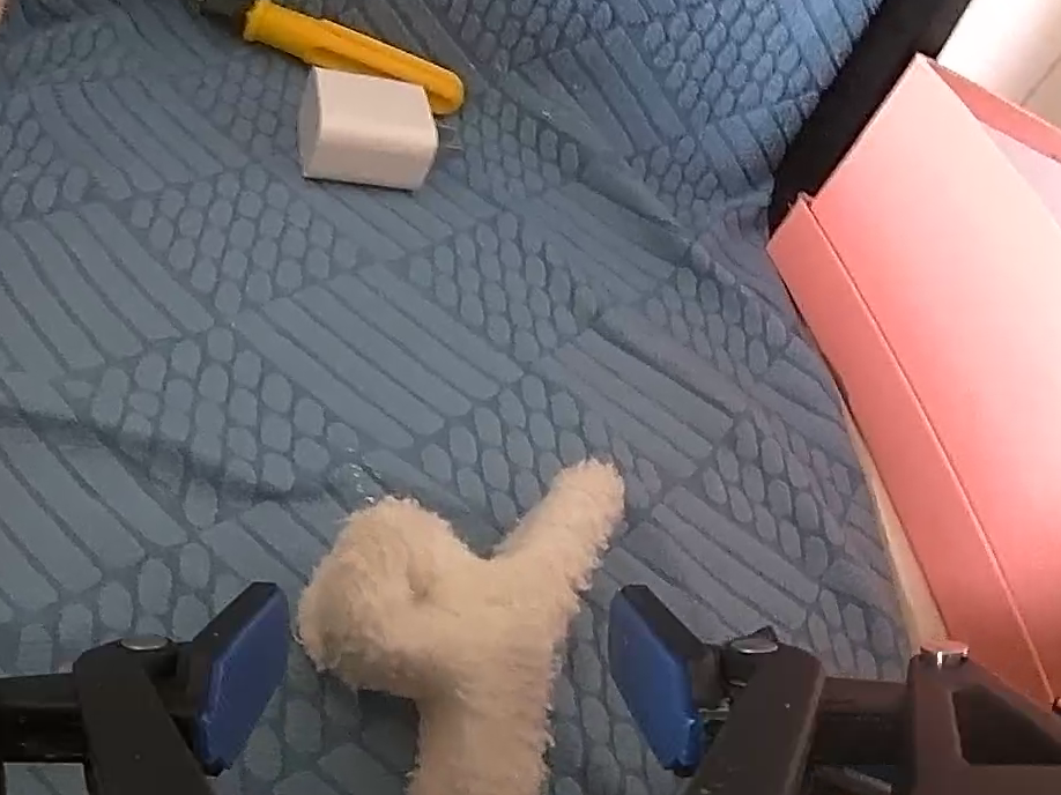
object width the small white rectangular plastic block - 2.0 in
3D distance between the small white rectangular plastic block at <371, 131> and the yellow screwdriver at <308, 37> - 2.9 in
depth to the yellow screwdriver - 13.1 in
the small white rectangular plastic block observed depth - 11.5 in
